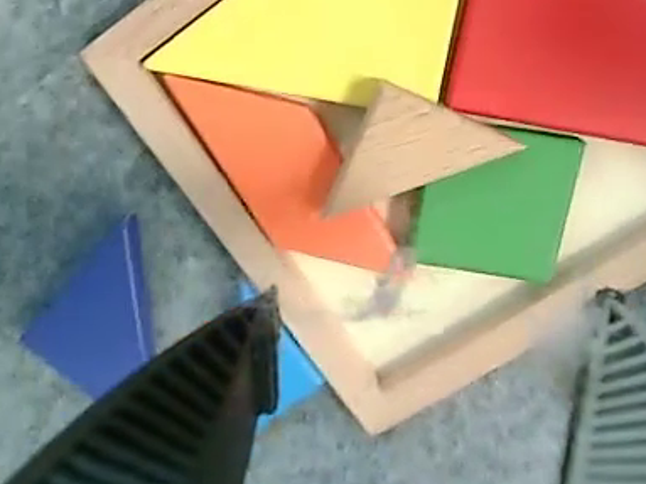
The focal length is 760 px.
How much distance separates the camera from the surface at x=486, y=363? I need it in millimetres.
192 millimetres
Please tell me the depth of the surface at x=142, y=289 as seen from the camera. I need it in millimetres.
195 millimetres
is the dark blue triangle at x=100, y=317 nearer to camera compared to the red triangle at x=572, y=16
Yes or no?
no
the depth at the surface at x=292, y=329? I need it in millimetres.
193 millimetres
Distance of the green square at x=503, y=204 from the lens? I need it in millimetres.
177 millimetres
